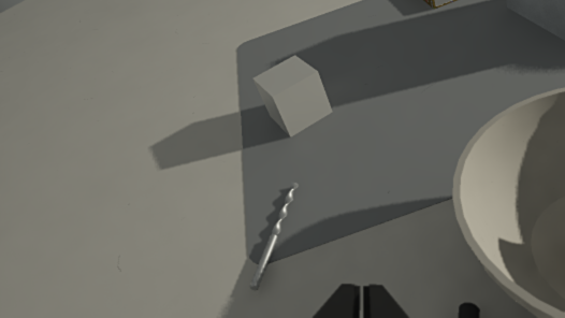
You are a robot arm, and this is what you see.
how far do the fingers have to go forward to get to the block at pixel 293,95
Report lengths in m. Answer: 0.18 metres
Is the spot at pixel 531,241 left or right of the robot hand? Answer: right
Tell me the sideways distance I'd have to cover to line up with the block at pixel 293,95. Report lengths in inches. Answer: 2 inches left
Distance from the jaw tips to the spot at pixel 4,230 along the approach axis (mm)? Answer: 186 millimetres
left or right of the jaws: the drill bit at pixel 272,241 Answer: left
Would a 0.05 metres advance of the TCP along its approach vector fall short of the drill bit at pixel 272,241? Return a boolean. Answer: true
